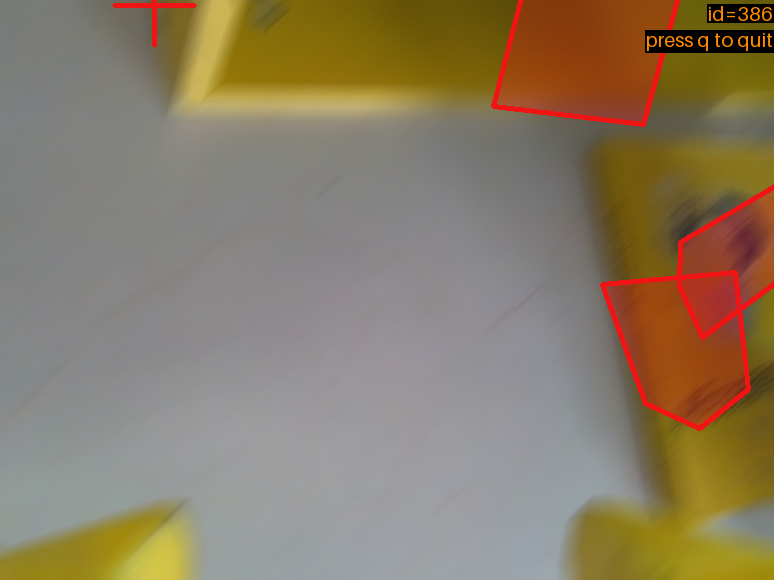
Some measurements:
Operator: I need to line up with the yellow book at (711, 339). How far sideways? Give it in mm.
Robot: Right 188 millimeters.
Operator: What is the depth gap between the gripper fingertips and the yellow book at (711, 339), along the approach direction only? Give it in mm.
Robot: 215 millimeters.
